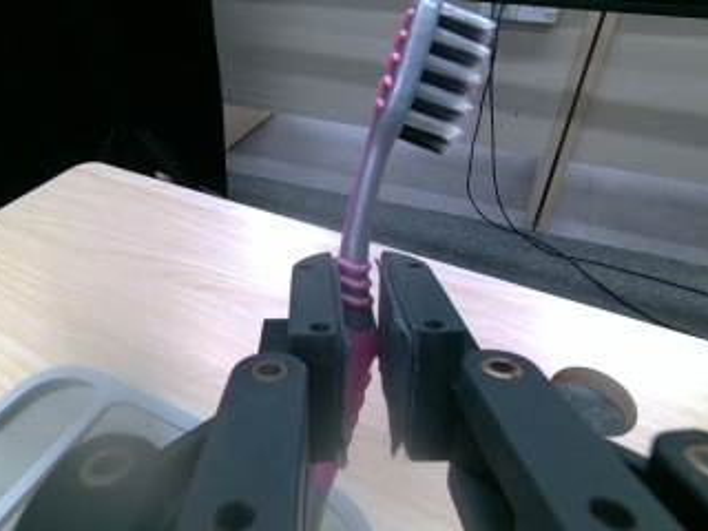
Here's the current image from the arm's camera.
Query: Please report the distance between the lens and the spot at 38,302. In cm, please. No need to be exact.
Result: 37 cm
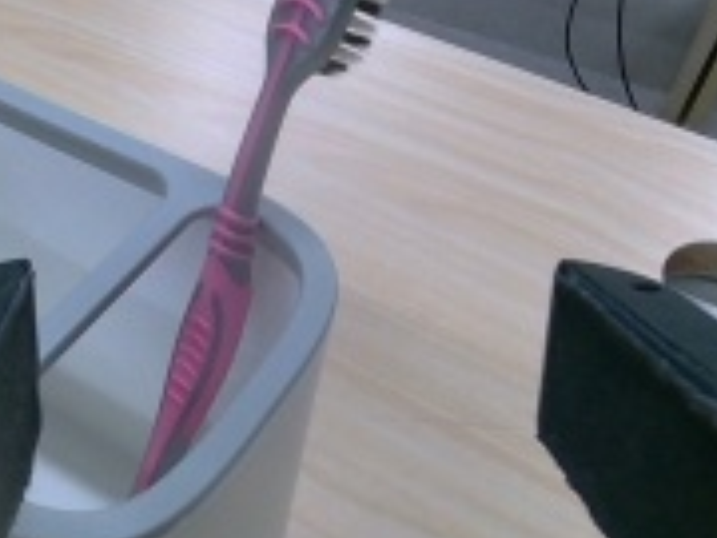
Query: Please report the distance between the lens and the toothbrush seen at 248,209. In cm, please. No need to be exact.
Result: 15 cm
